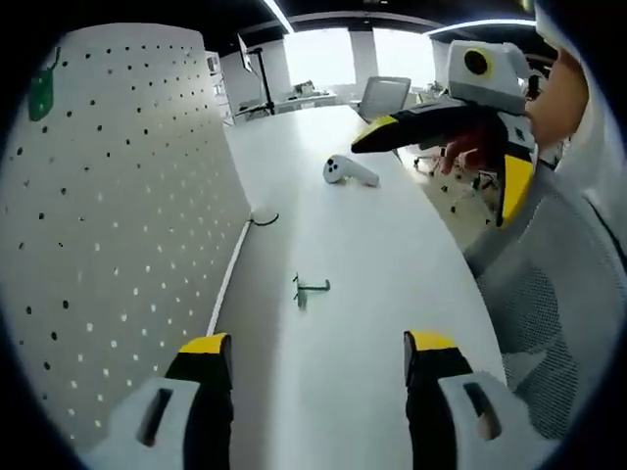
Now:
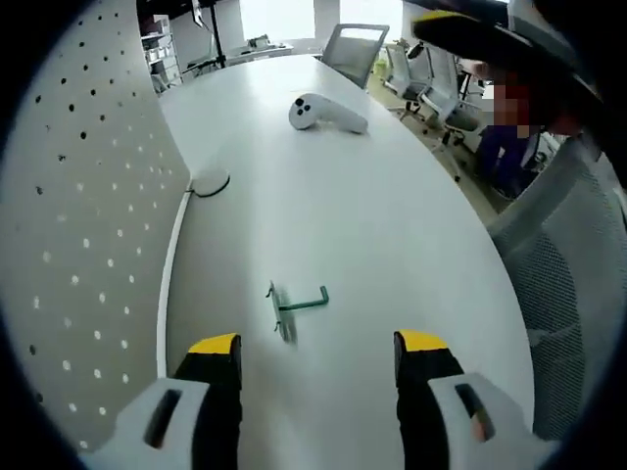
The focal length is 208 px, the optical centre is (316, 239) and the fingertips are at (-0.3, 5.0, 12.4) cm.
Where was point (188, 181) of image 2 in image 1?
[249, 212]
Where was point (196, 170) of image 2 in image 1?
[255, 205]
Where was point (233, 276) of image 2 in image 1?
[274, 277]
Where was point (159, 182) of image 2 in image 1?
[223, 205]
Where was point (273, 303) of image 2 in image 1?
[296, 284]
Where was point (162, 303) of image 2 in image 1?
[219, 297]
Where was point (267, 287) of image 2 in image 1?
[294, 278]
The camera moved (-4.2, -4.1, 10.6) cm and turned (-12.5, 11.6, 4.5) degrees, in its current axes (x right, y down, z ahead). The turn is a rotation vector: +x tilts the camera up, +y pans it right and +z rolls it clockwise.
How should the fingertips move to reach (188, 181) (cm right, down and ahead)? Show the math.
Same point in image 1: (249, 212)
Lens distortion: too large to triangulate
Depth ≈ 22.8 cm
Right of the camera ≈ -16.8 cm
Down from the camera ≈ -7.5 cm
Offset = (right, down, depth) − fingertips = (-16.8, -7.5, 22.8) − (-0.3, 5.0, 12.4) = (-16.5, -12.5, 10.4) cm
Between the fingers? no
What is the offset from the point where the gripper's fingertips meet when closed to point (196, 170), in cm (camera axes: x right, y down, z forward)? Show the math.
Same point in image 1: (255, 205)
Lens distortion: too large to triangulate
Depth ≈ 25.6 cm
Right of the camera ≈ -17.6 cm
Down from the camera ≈ -10.0 cm
Offset = (right, down, depth) − fingertips = (-17.6, -10.0, 25.6) − (-0.3, 5.0, 12.4) = (-17.3, -15.0, 13.2) cm
Between the fingers? no
